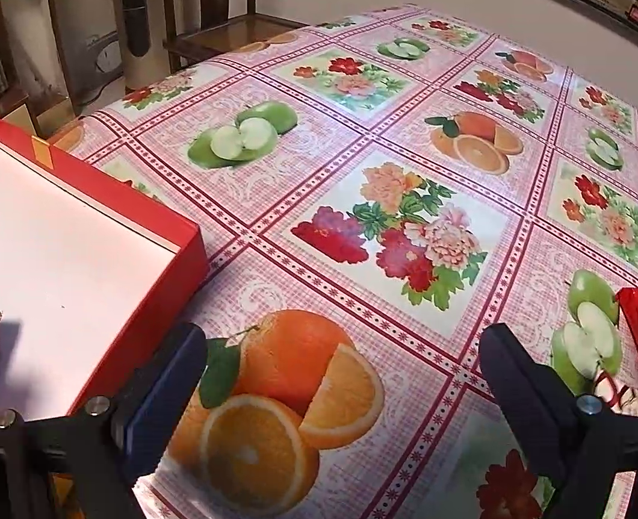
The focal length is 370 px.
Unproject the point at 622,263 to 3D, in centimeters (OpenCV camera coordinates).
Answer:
(20.4, 0.8, 18.9)

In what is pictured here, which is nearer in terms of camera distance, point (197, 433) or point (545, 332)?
point (197, 433)

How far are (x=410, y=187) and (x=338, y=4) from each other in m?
1.297

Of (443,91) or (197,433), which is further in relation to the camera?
(443,91)

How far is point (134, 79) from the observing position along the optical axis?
1.549 meters

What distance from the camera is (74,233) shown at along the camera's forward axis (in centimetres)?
16.2

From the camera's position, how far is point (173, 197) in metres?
0.197

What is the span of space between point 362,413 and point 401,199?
125mm

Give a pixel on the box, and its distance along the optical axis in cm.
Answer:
(146, 300), 12.2 cm

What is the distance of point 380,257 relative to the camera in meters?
0.184

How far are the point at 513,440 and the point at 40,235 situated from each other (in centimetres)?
25.0

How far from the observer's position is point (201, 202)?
196 mm

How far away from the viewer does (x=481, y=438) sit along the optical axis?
0.131m

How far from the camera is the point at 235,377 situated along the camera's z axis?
0.468 ft

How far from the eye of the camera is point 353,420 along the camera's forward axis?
135 mm

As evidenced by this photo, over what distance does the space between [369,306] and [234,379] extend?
0.223ft

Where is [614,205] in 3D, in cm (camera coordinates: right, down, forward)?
(23.8, -3.8, 22.8)

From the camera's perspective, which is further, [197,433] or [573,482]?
[197,433]
